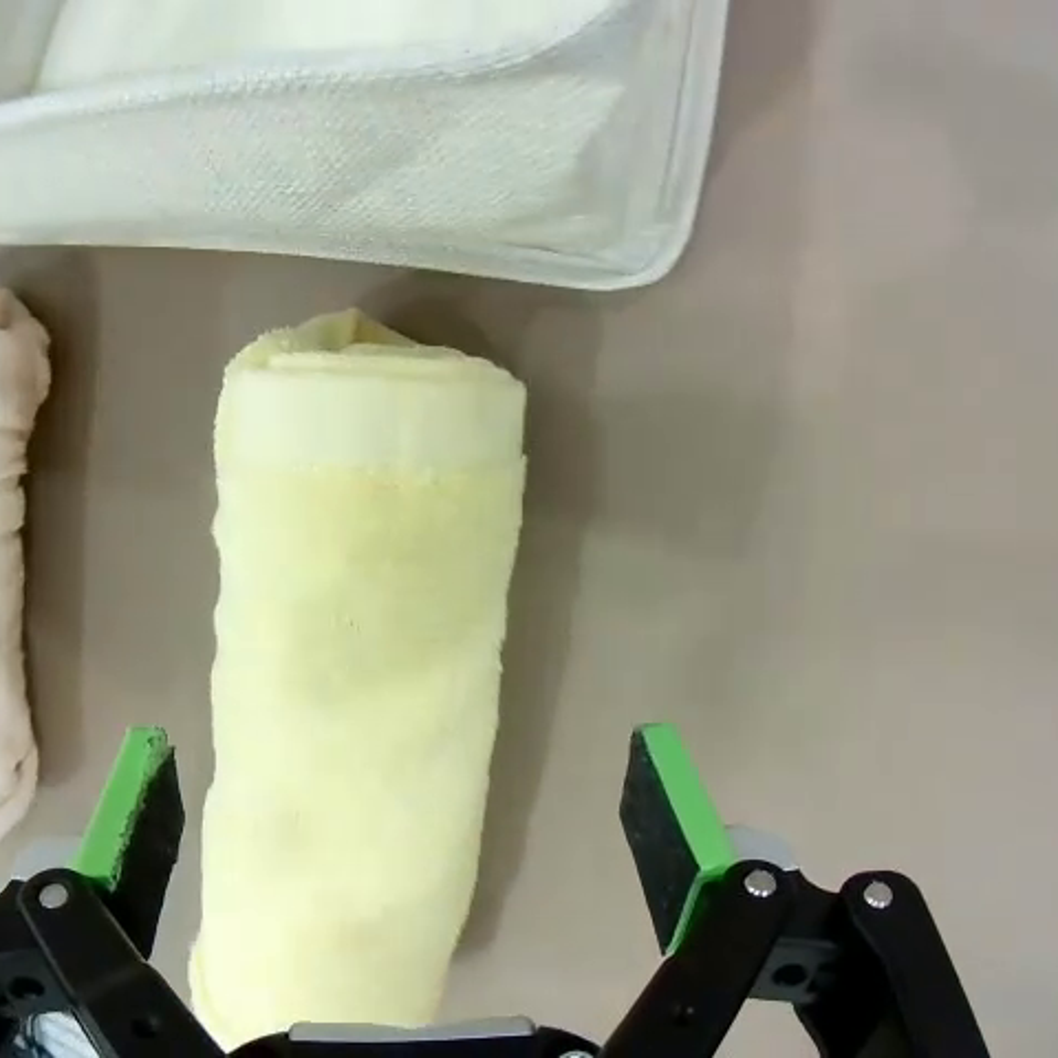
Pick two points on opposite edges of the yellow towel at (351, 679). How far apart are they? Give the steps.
Actual span ~ 7.2 cm
Edge pixels: (213, 673), (499, 687)
Apparent span = sqrt((499 - 213)**2 + (687 - 673)**2) = 286 px
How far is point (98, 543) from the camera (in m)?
0.28
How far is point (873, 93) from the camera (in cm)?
17.5
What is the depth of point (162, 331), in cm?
26.2
